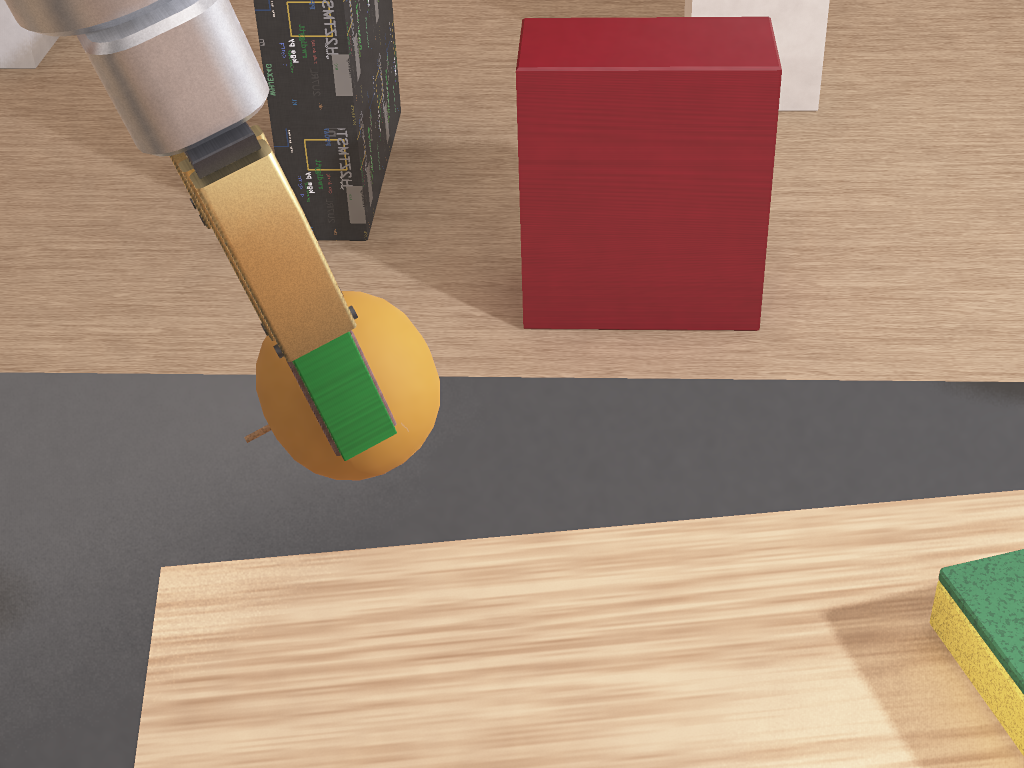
closer to camera: point <869, 116> or point <137, 28>?
point <137, 28>
Who is nearer to the camera, point <964, 625> or point <115, 132>?
point <964, 625>
distance from camera to point <321, 394>? No need to be exact. Spell it out.
nineteen inches
I'd like the distance from the camera to point <384, 374>. No need to be exact. Spell it out.
twenty inches
Distance from point <384, 374> to point <869, 116>? No need to be exact. Spell it out.
ninety-nine inches
How far off is point <264, 398> from whoever took this picture? No need to be exact. Spell it out.
twenty-one inches
